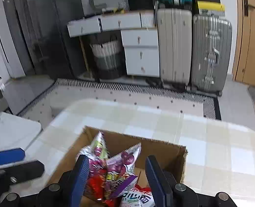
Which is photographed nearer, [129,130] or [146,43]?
[129,130]

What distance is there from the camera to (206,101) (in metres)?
1.431

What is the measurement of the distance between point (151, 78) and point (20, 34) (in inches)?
98.52

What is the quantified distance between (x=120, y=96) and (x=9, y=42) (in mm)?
2762

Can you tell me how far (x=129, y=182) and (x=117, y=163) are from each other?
5.0cm

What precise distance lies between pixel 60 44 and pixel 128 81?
43.86 inches

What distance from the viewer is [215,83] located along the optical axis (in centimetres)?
141.3

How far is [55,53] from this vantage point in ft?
6.617

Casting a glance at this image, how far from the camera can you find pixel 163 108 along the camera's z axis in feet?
4.578

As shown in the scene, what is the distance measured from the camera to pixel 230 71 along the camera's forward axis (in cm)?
175.8

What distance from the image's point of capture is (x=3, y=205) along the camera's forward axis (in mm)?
43

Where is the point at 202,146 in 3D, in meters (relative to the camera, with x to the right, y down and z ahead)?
(0.208, 0.112, 0.364)

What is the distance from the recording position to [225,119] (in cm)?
120.5

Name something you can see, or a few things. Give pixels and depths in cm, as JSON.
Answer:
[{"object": "open cardboard box", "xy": [163, 156], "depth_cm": 26.7}, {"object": "purple grape bag", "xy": [125, 161], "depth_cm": 25.0}]

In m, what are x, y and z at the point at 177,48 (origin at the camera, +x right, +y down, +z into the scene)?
(0.513, -0.571, 1.403)

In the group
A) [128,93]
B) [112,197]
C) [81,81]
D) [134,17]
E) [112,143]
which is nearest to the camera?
[112,197]

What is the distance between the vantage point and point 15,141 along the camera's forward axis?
1.900 feet

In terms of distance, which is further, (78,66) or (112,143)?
(78,66)
